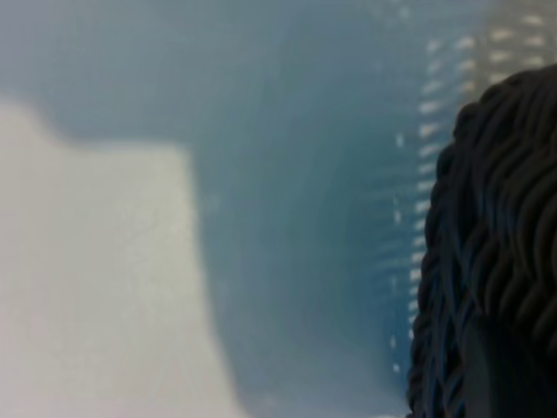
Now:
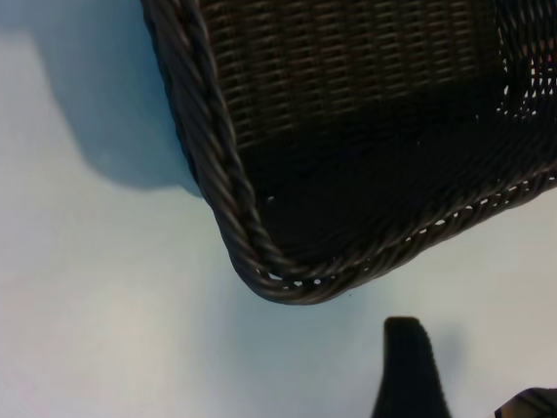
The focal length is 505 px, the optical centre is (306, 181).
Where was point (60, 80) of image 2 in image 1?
[226, 308]
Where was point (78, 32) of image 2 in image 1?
[264, 245]
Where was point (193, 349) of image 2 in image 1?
out of view
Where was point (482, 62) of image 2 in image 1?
out of view
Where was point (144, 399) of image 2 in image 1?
out of view
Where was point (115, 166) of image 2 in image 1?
[272, 399]
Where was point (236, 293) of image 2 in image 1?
out of view
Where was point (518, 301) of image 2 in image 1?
out of view
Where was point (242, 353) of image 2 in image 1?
out of view
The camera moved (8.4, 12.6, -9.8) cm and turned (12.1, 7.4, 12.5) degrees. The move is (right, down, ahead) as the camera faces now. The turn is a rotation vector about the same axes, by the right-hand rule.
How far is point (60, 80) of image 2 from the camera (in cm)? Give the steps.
Same point in image 1: (226, 308)
Lens distortion: small
Corrected for the turn = (226, 308) rotated by (-12.1, -7.4, -12.5) degrees = (193, 459)
Shift in y = 459 - 80 = 379 px
Pixels from centre = 459 - 181 = 278 px
Depth = (focal length · move down - pixels from centre · move ahead) / shift = (505 · 12.6 - 278 · (-9.8)) / 379 = (6363 - (-2724.4)) / 379 = 9087.4 / 379 = 24.0 cm
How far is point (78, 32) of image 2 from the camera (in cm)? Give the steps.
Same point in image 1: (264, 245)
Lens distortion: small
Corrected for the turn = (264, 245) rotated by (-12.1, -7.4, -12.5) degrees = (222, 375)
Shift in y = 375 - 32 = 343 px
Pixels from centre = 375 - 181 = 194 px
Depth = (focal length · move down - pixels from centre · move ahead) / shift = (505 · 12.6 - 194 · (-9.8)) / 343 = (6363 - (-1901.2)) / 343 = 8264.2 / 343 = 24.1 cm
